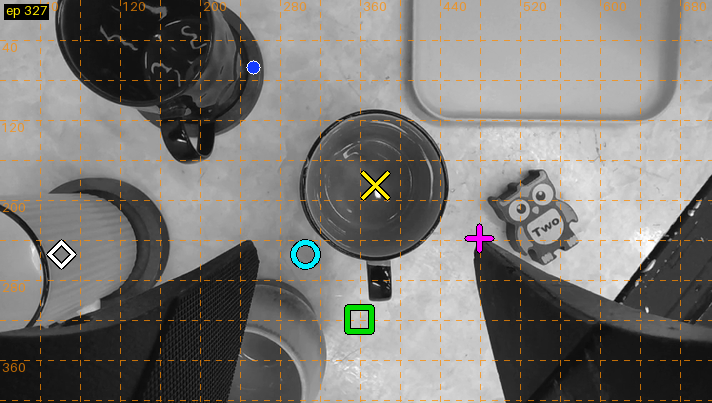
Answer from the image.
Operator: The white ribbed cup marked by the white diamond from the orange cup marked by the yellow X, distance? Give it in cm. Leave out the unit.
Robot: 21.2
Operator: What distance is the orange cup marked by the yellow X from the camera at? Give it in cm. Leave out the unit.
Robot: 30.6
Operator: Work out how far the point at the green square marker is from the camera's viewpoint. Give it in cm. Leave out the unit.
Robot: 32.4
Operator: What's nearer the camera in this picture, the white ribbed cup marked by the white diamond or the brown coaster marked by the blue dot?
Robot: white ribbed cup
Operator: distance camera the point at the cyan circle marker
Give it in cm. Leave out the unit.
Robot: 32.0
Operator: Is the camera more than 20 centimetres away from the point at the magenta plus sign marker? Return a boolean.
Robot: True
